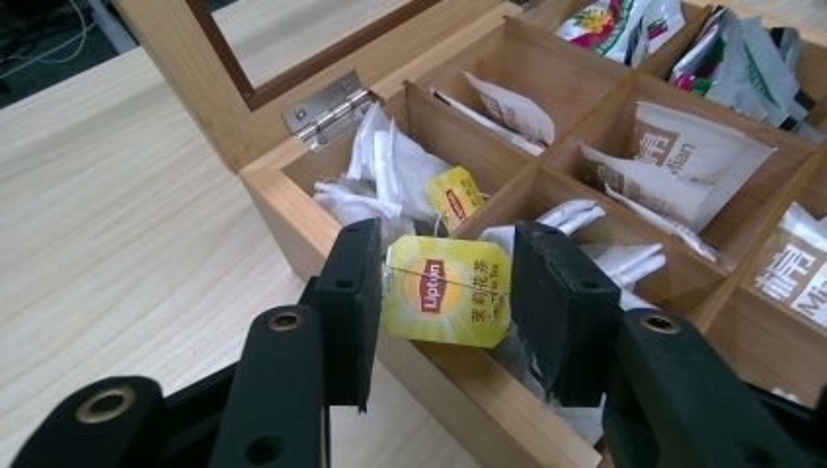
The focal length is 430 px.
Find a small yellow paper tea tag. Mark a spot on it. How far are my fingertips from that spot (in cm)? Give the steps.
Where the fingertips would meet: at (449, 262), depth ~ 11.4 cm
Small yellow paper tea tag: at (447, 289), depth ~ 9.9 cm
Ahead = object depth - fingertip depth = 9.9 - 11.4 = -1.5 cm
Right of the fingertips ~ -0.2 cm
Down from the fingertips ~ 0.5 cm
Total distance = sqrt(ahead**2 + right**2 + down**2) = sqrt((-1.5)**2 + (-0.2)**2 + 0.5**2) = 1.6 cm
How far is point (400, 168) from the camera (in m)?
0.161
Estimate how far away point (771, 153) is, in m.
0.155
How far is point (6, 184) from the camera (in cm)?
27.5
